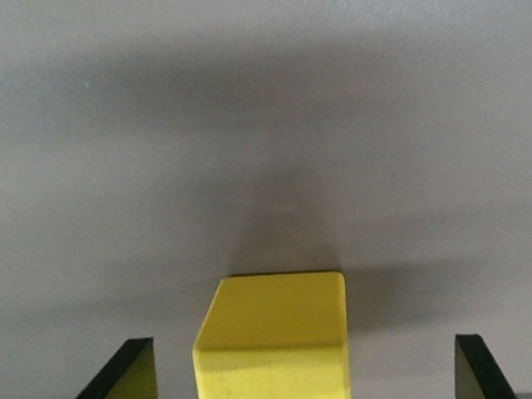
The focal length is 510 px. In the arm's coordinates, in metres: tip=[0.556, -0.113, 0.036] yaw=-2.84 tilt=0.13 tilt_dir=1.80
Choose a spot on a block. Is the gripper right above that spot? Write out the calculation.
Block: pixel (274, 386)
Where the gripper would land: (305, 341)
Gap right in the image ≈ -0.010 m
Gap up in the image ≈ -0.015 m
Image right, in the arm's axes = (cos(yaw), sin(yaw)) = (cos(-2.84), sin(-2.84)) = (-0.955, -0.297)
Image up, in the arm's axes = (-sin(yaw), cos(yaw)) = (0.297, -0.955)
Move = gap right · image right + gap up · image up = -0.010 · (-0.955, -0.297) + (-0.015) · (0.297, -0.955) = (0.005, 0.017) m
Target = tip + move = (0.556, -0.113) + (0.005, 0.017) = (0.561, -0.096) m
Length of the move = √(0.005² + 0.017²) = 0.018 m
Lined up (within 0.02 m)? 0.018 < 0.02, so yes
